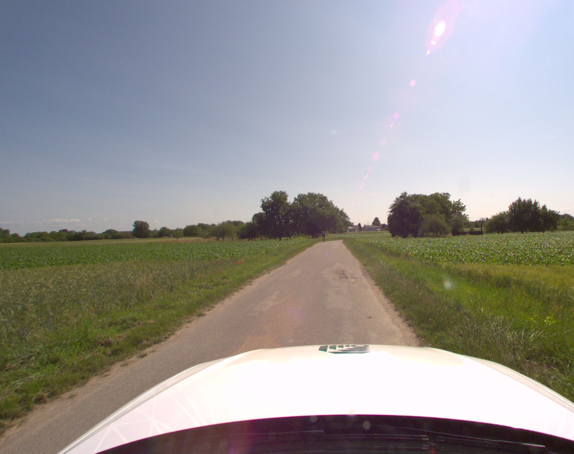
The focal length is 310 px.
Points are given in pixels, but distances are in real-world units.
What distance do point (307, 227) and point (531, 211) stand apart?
55.3m

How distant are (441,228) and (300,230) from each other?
34.9m

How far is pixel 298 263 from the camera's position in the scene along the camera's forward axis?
15225 mm

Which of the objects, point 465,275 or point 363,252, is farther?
point 363,252

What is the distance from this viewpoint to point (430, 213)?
62.7m

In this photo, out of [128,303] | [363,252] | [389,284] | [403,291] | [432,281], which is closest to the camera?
[403,291]

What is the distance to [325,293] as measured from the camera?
7517mm

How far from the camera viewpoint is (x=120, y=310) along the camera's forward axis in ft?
22.0

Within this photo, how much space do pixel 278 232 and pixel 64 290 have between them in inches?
2909

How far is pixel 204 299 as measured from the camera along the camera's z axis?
7.18m

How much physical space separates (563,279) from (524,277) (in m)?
0.99

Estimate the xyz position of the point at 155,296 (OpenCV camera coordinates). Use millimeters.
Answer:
(-3020, 1630, 7999)

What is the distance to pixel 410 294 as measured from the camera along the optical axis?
5735mm

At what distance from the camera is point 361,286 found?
7980 millimetres

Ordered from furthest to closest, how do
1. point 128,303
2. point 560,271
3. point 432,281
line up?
point 560,271 → point 128,303 → point 432,281

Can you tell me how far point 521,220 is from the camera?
67.2m

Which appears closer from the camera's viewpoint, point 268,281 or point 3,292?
point 3,292

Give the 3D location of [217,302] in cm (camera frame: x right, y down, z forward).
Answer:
(-147, 166, 725)

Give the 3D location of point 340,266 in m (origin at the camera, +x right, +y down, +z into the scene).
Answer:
(2.35, 1.63, 12.84)

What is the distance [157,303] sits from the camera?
7027mm

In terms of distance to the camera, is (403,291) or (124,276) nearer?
(403,291)

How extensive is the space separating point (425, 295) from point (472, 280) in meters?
2.95

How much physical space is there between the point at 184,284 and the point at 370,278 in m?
5.52
